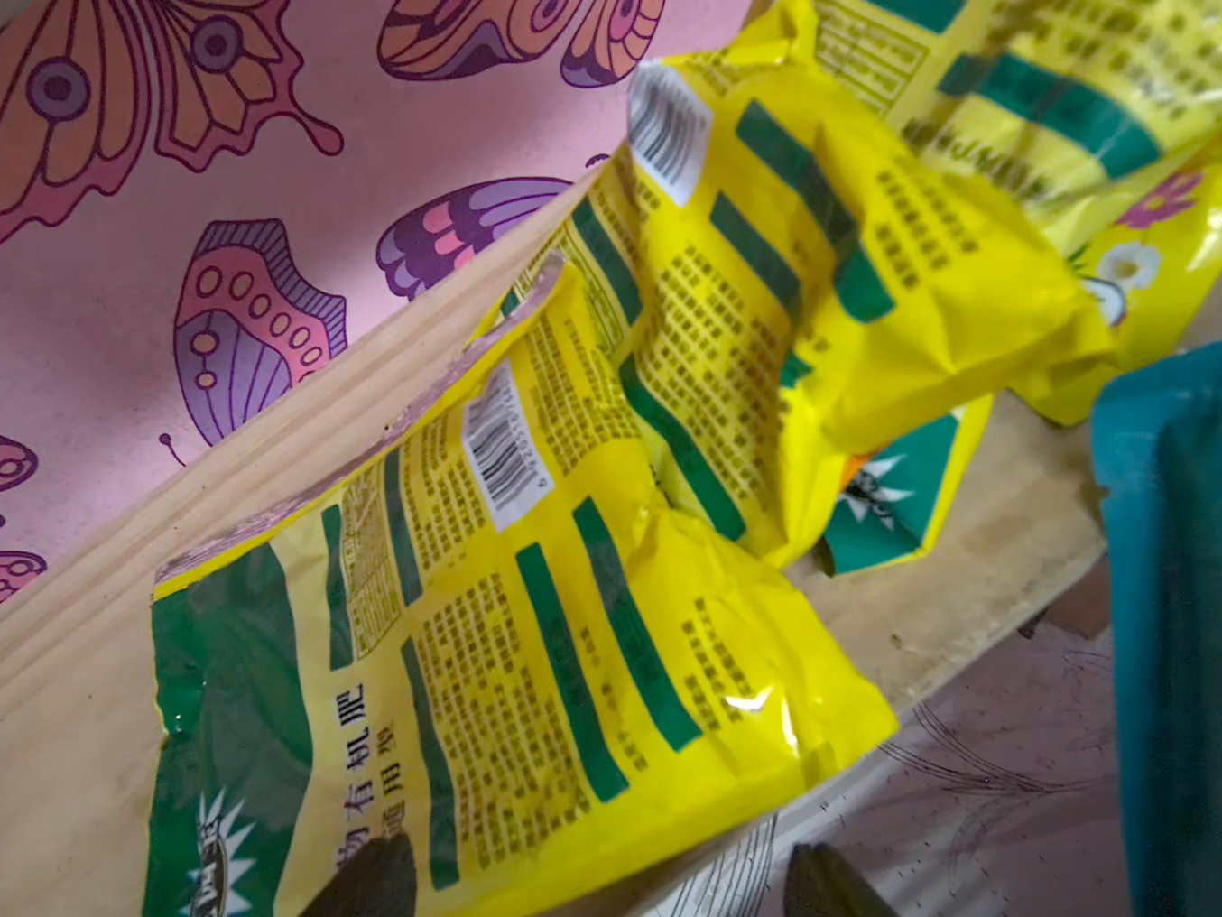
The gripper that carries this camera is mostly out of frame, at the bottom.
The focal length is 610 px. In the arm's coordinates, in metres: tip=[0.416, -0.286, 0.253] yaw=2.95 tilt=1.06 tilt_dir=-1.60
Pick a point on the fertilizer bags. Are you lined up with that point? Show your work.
Fertilizer bags: pixel (513, 656)
Where the gripper would land if it went straight down: (601, 873)
Gap right in the picture ≈ -0.013 m
Gap up in the picture ≈ 0.032 m
Picture right, in the arm's axes = (cos(yaw), sin(yaw)) = (cos(2.95), sin(2.95)) = (-0.982, 0.190)
Picture up, in the arm's axes = (-sin(yaw), cos(yaw)) = (-0.190, -0.982)
Move = gap right * picture right + gap up * picture up = -0.013 * (-0.982, 0.190) + 0.032 * (-0.190, -0.982) = (0.007, -0.034) m
Goal = tip + move = (0.416, -0.286) + (0.007, -0.034) = (0.423, -0.320) m
Length of the move = sqrt(0.007^2 + (-0.034)^2) = 0.035 m
Lined up (within 0.02 m)? 0.035 >= 0.02, so no
